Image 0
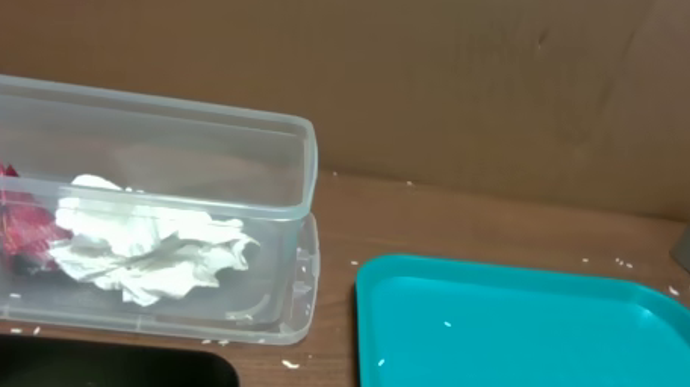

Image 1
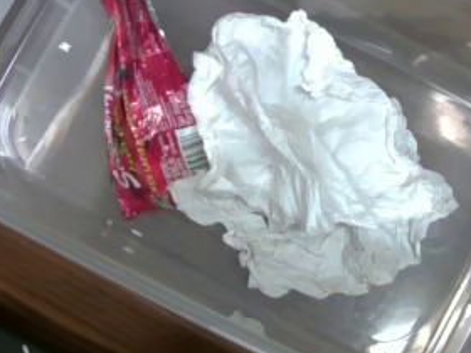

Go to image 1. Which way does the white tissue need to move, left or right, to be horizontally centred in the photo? left
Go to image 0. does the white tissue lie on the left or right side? left
